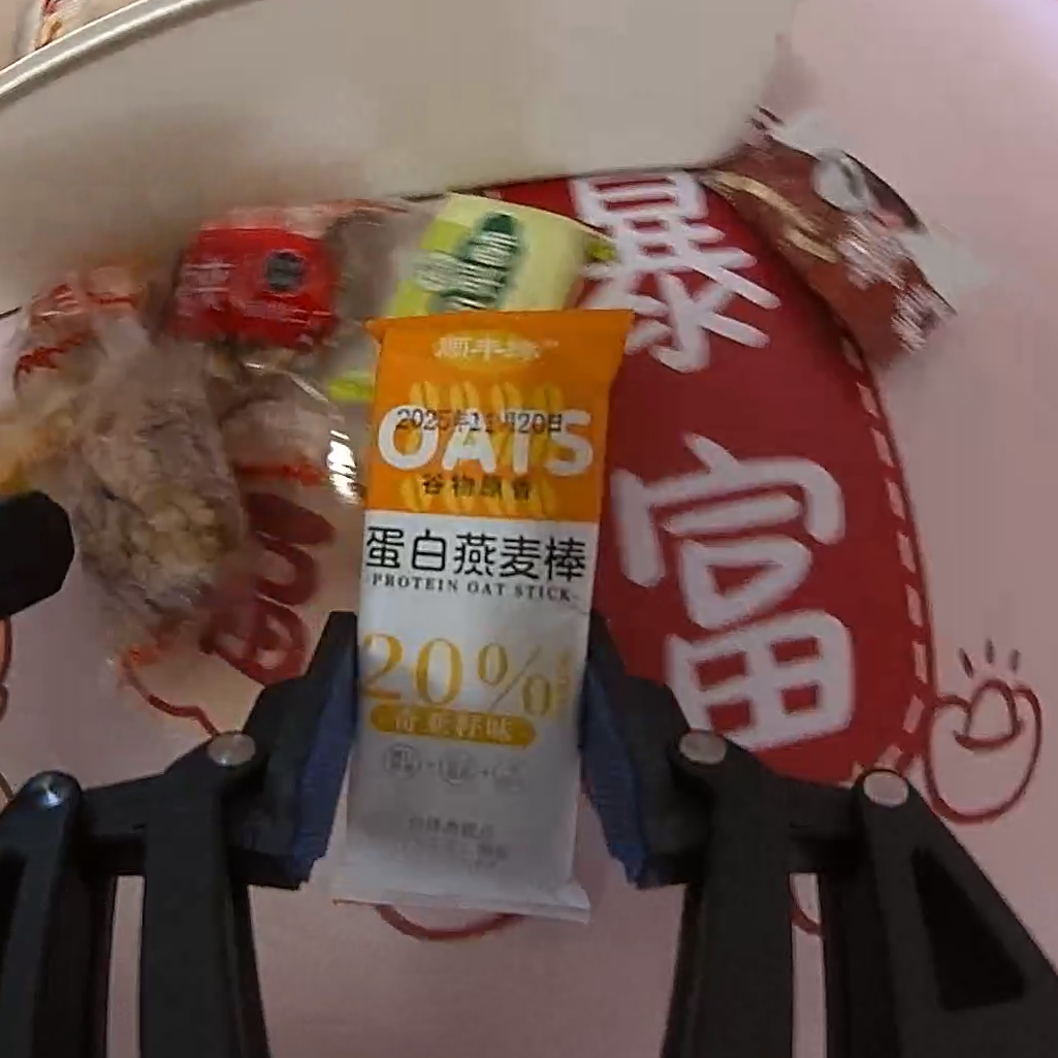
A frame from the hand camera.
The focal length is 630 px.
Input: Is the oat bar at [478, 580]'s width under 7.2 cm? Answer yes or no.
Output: Yes.
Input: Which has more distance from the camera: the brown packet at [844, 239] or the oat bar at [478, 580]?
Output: brown packet
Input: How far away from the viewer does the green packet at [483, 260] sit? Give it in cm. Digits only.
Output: 14.2
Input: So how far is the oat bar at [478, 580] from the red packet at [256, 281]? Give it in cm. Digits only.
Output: 8.3
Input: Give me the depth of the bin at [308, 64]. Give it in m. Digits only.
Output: 0.116
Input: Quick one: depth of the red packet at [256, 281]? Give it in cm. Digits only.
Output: 13.2
